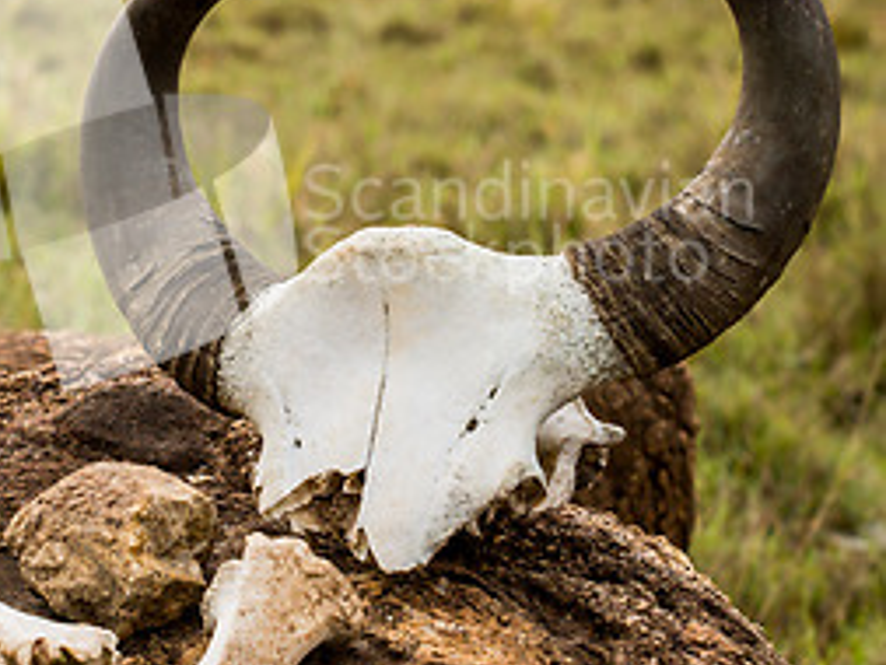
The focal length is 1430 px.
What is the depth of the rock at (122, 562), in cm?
227.5
